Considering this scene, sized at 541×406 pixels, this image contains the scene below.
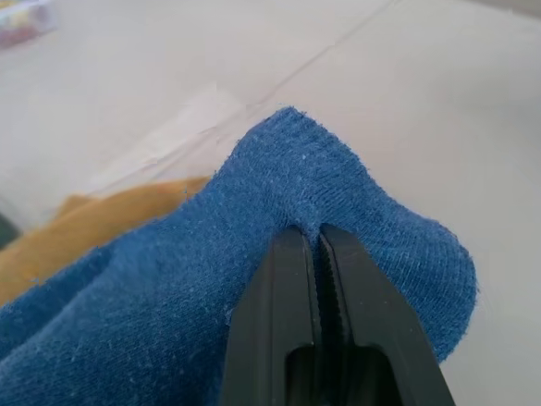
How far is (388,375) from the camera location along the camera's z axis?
0.182 feet

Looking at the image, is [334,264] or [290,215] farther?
[290,215]

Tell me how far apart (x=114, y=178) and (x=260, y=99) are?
97 millimetres

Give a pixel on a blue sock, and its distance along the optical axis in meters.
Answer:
(331, 200), 0.108 meters

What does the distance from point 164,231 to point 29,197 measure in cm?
13.4

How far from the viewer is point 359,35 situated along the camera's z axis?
251mm

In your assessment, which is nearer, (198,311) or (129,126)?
(198,311)

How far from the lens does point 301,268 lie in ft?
0.24

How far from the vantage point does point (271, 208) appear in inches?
4.22

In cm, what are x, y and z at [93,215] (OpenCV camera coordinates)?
(-7.5, 0.6, 15.6)

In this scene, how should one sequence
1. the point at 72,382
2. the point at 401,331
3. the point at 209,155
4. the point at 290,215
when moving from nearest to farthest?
the point at 401,331
the point at 72,382
the point at 290,215
the point at 209,155

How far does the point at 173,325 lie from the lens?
0.289 ft

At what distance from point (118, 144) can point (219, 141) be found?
64 millimetres

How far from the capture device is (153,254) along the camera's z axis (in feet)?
0.35

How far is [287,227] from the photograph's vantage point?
0.10 metres

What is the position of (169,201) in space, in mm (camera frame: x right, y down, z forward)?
(-44, -1, 160)

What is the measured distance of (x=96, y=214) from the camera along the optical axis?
0.16m

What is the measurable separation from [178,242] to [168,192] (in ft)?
0.20
